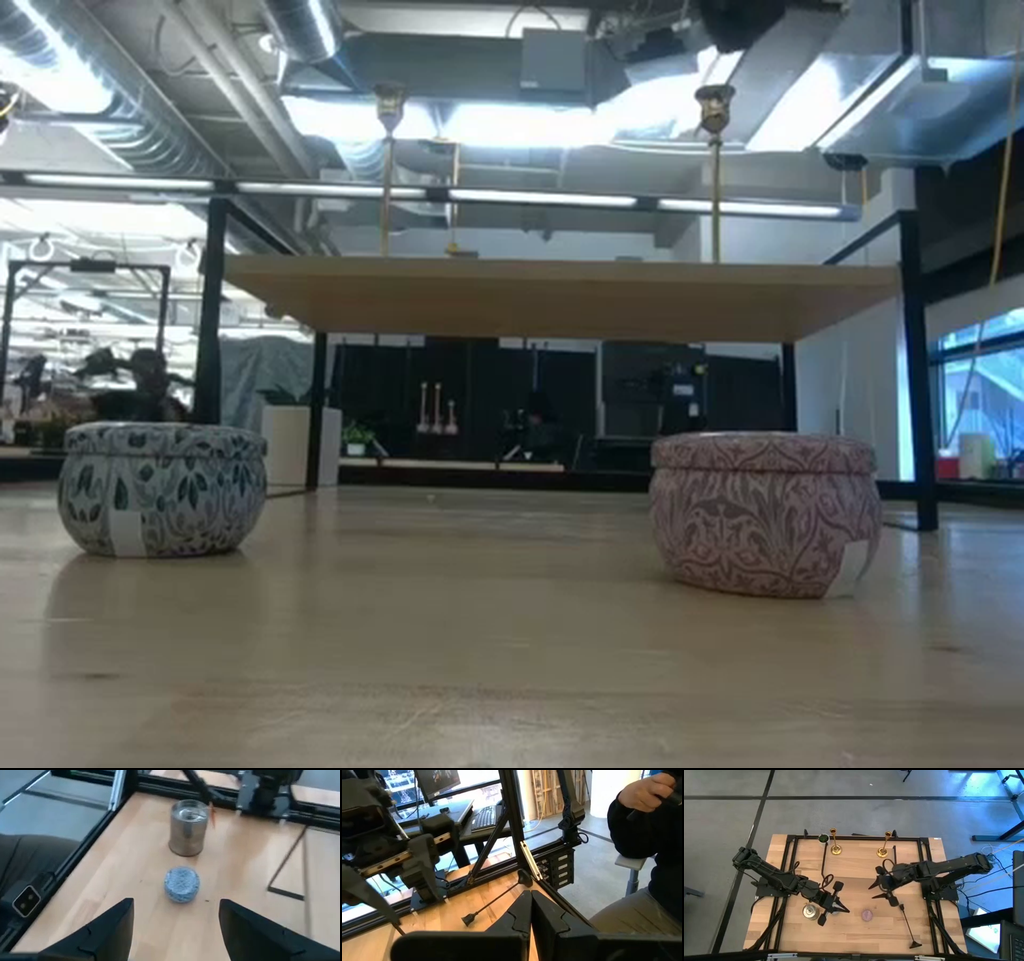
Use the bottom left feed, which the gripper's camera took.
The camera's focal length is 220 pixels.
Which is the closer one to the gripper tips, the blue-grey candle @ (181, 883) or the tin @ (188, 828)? blue-grey candle
